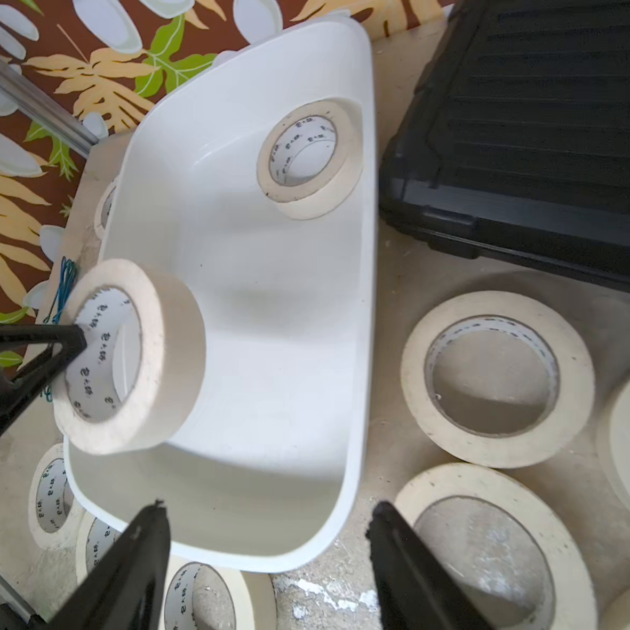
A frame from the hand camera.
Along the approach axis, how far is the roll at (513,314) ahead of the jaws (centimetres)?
Roughly 16.6cm.

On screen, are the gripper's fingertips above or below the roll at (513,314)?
In the 2D image, the gripper's fingertips are below the roll at (513,314).

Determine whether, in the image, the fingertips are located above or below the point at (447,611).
The fingertips appear above the point at (447,611) in the image.

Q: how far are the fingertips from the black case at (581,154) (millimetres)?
Around 274mm, I'd say.

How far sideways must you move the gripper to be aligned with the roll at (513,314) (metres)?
Probably 0.173m to the right.

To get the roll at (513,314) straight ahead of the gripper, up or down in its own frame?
Go down.

